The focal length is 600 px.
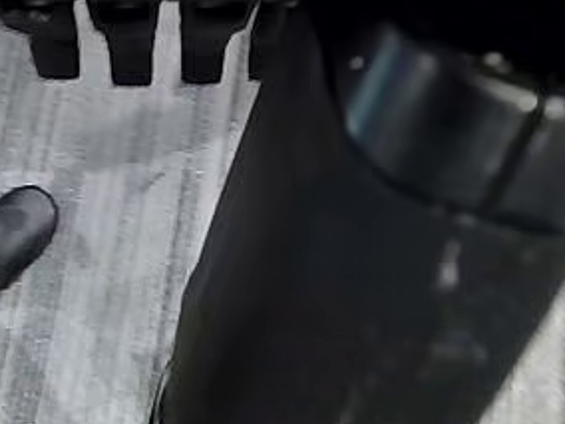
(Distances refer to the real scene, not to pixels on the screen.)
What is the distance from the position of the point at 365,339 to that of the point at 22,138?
604mm

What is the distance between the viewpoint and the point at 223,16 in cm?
11.3

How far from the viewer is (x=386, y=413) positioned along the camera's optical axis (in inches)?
2.39

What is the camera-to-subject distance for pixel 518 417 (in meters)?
0.698

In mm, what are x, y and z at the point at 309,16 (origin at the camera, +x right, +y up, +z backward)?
(2, 17, -52)

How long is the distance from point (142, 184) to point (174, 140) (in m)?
0.059

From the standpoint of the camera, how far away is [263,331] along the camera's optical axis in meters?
0.060

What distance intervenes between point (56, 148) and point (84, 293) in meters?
0.152

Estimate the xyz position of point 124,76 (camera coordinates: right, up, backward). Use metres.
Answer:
(-0.041, 0.035, -0.150)

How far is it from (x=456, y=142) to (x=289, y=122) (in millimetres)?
14

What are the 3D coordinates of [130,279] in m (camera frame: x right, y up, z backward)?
(-0.155, -0.069, -0.604)

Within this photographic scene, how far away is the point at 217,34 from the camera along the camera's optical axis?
123mm

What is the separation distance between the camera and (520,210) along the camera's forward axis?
0.048 meters

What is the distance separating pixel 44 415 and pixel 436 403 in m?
0.594

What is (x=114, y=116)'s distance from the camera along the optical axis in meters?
0.616

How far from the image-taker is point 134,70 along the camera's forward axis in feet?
0.477

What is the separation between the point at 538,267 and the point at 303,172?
1.9 cm

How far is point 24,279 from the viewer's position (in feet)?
1.891
